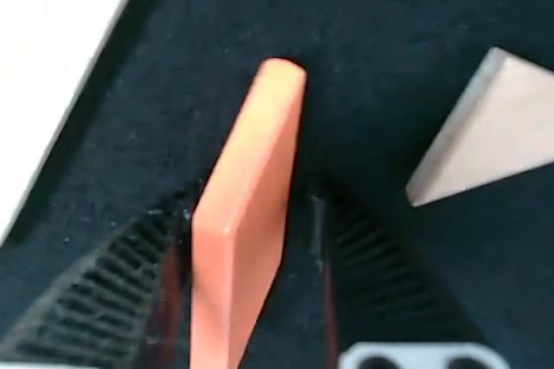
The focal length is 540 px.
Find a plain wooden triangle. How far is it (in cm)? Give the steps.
Position in the image: (521, 118)
Edge pixels: (489, 52), (527, 170)
Apparent size = √((527 - 489)² + (170 - 52)²) = 124 px
Actual size ≈ 2.5 cm
Depth = focal length × actual size / apparent size = 540 × 2.5 / 124 = 10.9 cm
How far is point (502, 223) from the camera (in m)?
0.123
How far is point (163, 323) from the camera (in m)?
0.097
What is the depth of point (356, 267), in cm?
9.8
